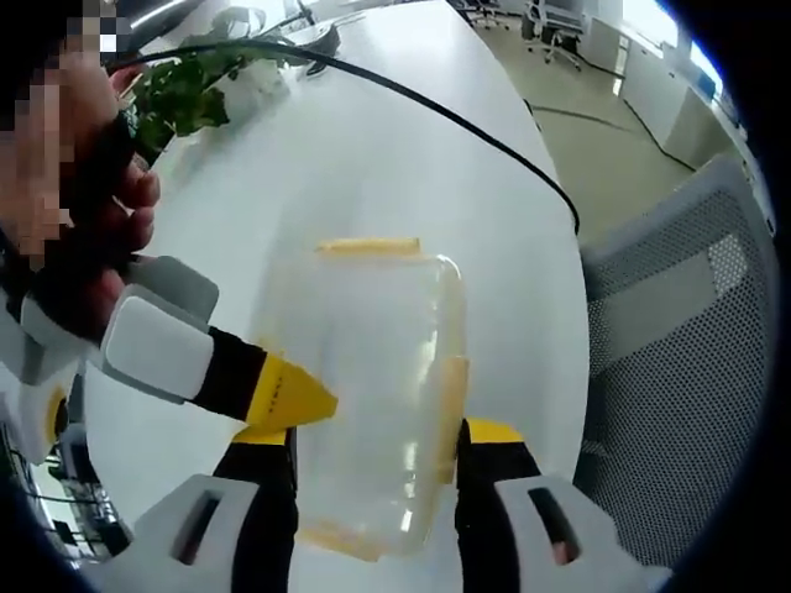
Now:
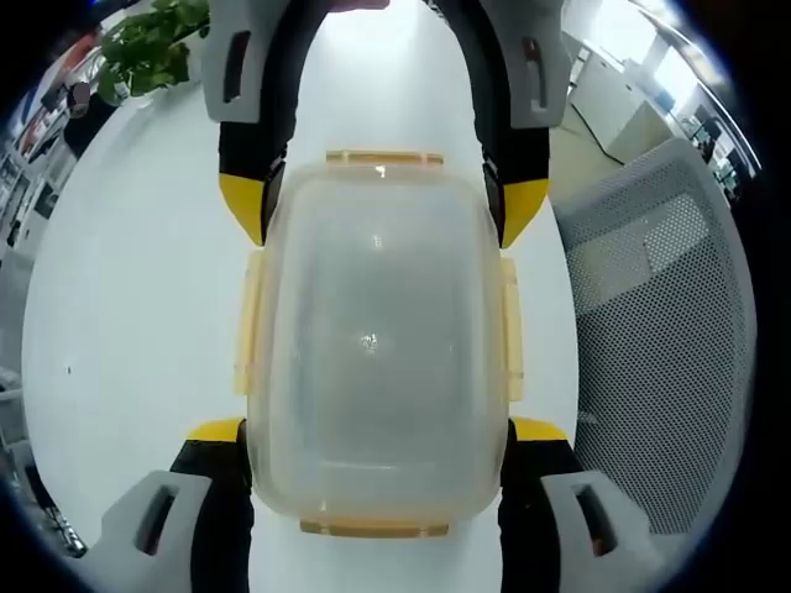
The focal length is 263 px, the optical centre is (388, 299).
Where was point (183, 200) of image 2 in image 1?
[229, 252]
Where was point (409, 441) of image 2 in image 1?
[396, 483]
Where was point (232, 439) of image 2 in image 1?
on the gripper
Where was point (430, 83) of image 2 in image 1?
[454, 108]
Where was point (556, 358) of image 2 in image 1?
[558, 427]
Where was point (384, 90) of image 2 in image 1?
[406, 125]
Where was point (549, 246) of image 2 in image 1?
[571, 300]
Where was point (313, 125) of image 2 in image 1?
[336, 175]
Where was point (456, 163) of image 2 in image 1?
[474, 209]
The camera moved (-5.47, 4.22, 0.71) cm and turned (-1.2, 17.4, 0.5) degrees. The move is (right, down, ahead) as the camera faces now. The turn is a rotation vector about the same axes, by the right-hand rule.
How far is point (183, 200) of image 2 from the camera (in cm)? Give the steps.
In image 1: (229, 252)
Lens distortion: too large to triangulate
Estimated depth ≈ 19.6 cm
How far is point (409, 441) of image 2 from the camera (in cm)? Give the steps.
In image 1: (396, 483)
Lens distortion: too large to triangulate
Estimated depth ≈ 14.9 cm
